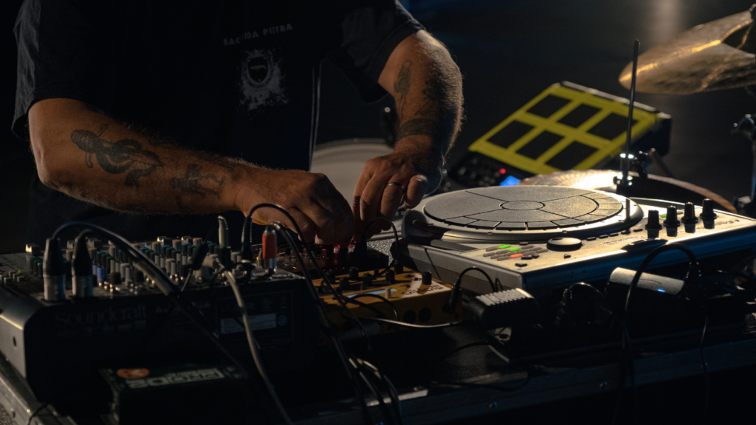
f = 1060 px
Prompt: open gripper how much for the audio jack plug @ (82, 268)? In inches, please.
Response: 0.7 inches.

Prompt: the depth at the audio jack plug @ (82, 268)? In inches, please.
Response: 42.4 inches.

